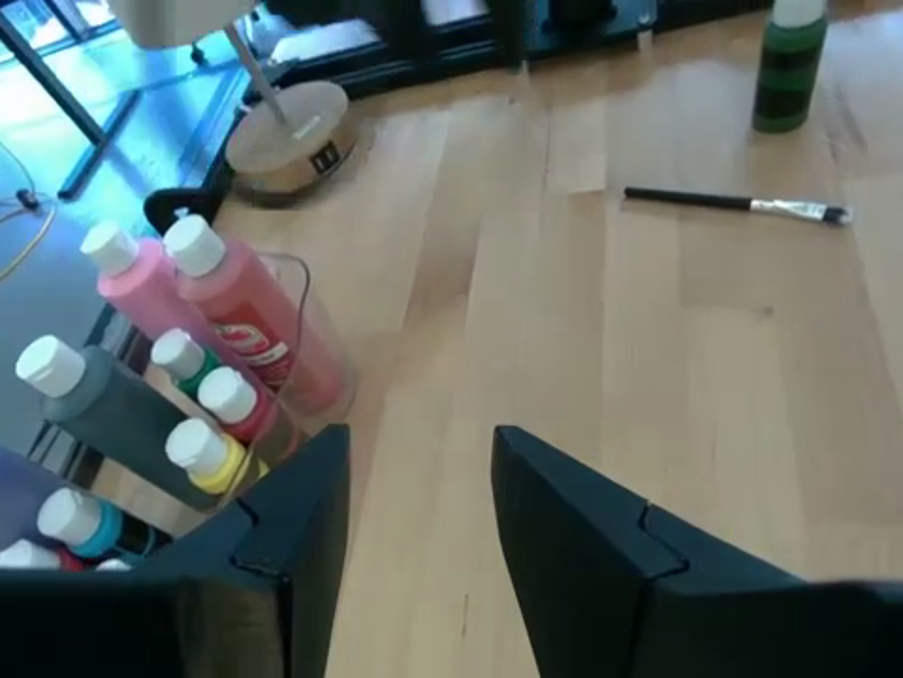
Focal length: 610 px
To set a cup down right next to the thin dark-handled paintbrush, which side of the image should it go on, left or right?
A. right
B. left

A

Which way should the gripper move sideways to bump into the dark green bottle at <794, 36>, left or right, from the camera's view?
A. left
B. right

B

Should a person facing the camera turn right to look at the thin dark-handled paintbrush?
A. yes
B. no

B

Which side edge of the image is the dark green bottle at <794, 36> not close to, right or left?
A. right
B. left

B

